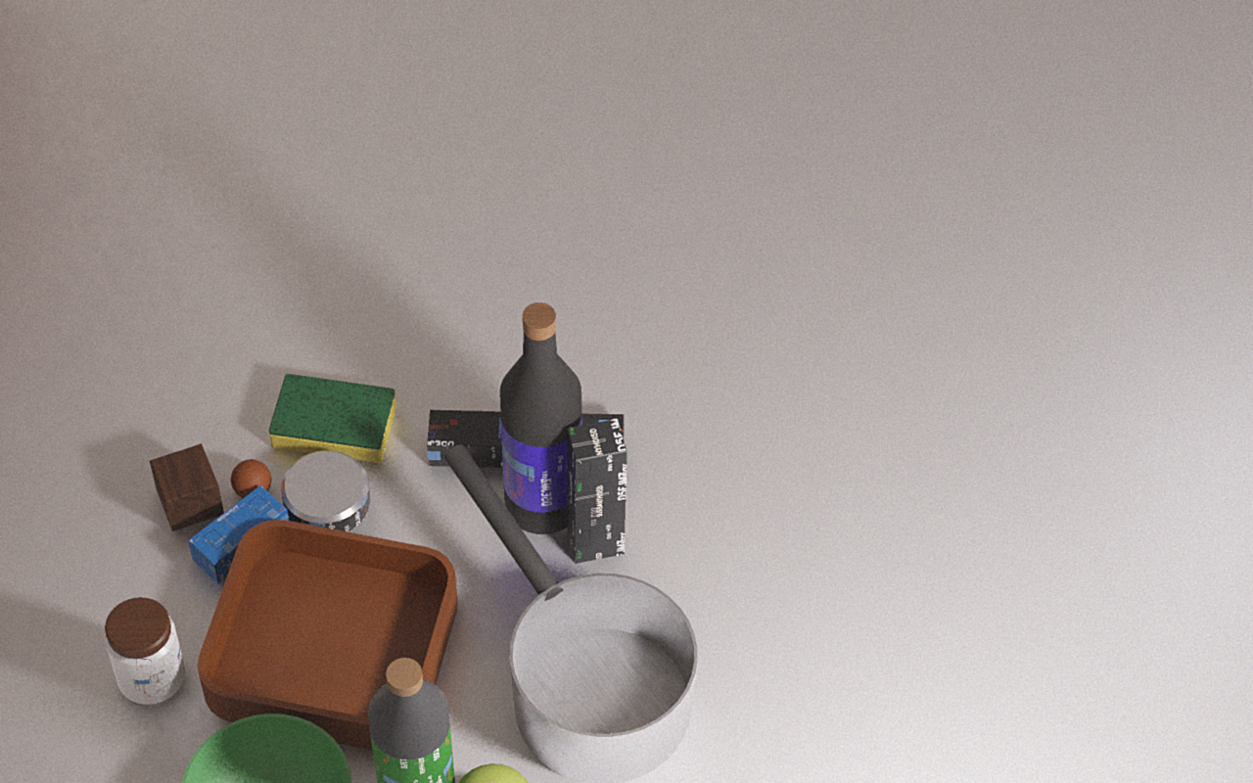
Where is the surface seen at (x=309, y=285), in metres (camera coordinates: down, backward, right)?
(-0.111, -2.640, -0.331)

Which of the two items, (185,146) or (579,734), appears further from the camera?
(185,146)

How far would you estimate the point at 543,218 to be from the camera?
2.70 metres

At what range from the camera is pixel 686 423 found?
8.345 feet

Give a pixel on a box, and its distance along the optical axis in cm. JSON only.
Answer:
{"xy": [230, 531], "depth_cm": 241.6}

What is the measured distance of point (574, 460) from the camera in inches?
90.99

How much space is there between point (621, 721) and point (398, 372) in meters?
0.46

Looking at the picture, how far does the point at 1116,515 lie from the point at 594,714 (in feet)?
1.84

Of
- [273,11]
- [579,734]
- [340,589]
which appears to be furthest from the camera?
[273,11]

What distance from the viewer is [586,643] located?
7.833 feet

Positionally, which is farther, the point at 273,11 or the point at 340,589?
the point at 273,11

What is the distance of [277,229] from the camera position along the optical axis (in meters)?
2.68

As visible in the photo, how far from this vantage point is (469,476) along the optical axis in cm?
235.9

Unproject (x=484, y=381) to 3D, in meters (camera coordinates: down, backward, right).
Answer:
(-0.010, -2.570, -0.145)

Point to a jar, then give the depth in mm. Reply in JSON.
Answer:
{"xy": [144, 651], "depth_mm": 2269}

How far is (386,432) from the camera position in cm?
250.8

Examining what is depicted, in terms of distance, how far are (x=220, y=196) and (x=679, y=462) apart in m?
0.60

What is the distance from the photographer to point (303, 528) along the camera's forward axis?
2405 mm

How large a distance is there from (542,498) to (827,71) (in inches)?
27.29
